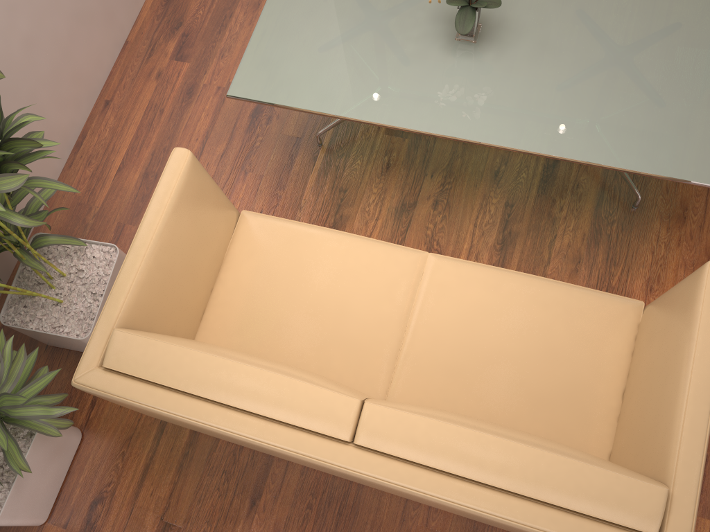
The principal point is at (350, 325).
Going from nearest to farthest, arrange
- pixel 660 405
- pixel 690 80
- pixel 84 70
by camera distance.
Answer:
pixel 660 405 < pixel 690 80 < pixel 84 70

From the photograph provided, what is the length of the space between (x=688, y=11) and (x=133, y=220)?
8.12ft

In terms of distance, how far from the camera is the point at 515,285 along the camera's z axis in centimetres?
215

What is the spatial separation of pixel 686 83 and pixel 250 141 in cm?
187

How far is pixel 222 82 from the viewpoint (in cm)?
313

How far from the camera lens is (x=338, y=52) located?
2392 mm

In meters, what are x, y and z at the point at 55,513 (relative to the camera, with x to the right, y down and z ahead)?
(-1.24, 0.79, 2.56)

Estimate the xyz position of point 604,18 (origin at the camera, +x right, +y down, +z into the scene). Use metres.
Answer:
(0.94, -1.14, 2.28)

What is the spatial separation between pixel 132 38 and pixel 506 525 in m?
3.11

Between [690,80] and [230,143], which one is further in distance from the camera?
[230,143]

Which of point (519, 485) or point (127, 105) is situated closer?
point (519, 485)

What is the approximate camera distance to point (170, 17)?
3.31 m

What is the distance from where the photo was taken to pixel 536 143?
2157mm

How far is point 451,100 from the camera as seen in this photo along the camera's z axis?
226 centimetres

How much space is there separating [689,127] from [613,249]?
0.61 m

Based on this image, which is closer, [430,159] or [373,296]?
[373,296]

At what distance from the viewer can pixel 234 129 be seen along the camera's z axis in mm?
3032

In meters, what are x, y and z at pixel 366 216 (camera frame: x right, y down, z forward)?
(0.07, -0.50, 2.79)

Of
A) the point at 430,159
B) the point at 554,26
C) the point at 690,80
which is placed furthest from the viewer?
the point at 430,159

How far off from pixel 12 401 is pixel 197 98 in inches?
71.8

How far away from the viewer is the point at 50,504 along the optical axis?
254 cm

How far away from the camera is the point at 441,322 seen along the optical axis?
84.7 inches

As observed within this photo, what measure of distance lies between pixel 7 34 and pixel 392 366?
2162 mm
